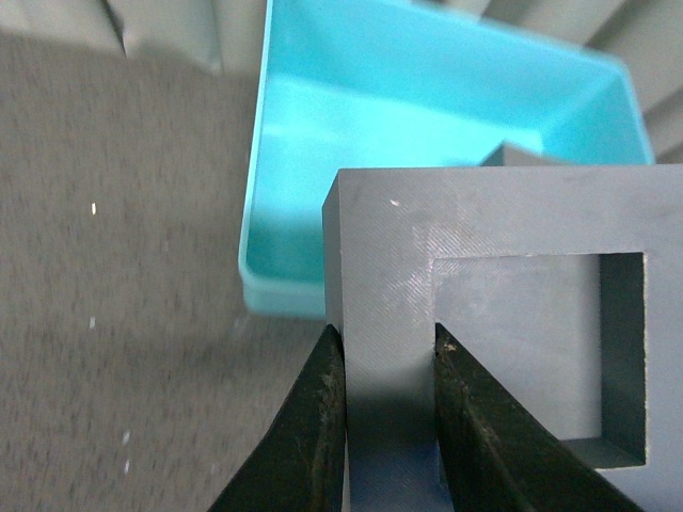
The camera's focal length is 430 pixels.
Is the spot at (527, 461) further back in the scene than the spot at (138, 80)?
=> No
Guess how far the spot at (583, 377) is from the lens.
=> About 11.2 cm
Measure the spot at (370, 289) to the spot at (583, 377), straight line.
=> About 6.7 cm
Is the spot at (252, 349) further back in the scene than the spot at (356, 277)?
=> Yes
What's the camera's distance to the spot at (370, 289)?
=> About 9.0 cm
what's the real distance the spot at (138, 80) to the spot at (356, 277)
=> About 35.4 cm
